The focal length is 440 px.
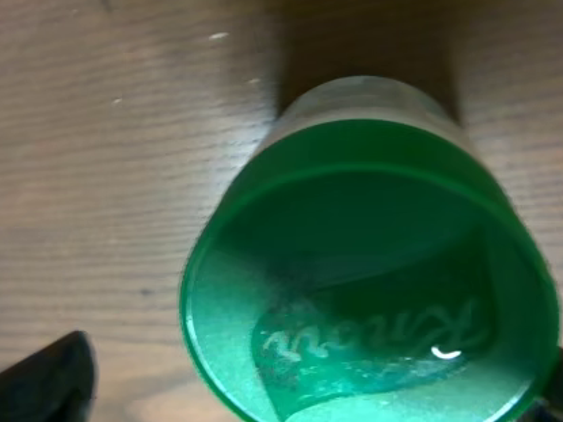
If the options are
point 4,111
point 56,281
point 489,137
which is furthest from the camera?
point 56,281

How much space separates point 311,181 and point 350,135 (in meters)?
0.01

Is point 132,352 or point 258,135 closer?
point 258,135

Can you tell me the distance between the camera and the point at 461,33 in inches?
5.05

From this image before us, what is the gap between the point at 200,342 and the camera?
0.259 feet

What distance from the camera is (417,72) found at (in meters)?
0.14

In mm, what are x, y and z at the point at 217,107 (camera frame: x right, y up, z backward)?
(-22, 35, -151)

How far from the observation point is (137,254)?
183 millimetres

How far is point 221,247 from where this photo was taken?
0.239 ft

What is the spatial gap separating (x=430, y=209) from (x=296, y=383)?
40mm

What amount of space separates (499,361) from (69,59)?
0.16m

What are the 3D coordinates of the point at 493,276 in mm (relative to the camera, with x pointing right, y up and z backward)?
(33, -10, -68)

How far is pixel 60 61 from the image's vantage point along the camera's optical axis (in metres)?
0.15

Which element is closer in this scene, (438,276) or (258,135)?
(438,276)

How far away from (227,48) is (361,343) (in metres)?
0.11

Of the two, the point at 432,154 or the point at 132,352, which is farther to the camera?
the point at 132,352

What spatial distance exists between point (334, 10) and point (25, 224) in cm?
15.1

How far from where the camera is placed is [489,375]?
74 millimetres

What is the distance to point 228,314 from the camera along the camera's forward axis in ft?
0.25

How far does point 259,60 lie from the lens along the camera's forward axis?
142 mm

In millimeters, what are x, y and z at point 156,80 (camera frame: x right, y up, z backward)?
(-42, 45, -151)

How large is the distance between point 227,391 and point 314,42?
10.4 cm

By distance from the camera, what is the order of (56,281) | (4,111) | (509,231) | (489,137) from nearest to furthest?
1. (509,231)
2. (489,137)
3. (4,111)
4. (56,281)
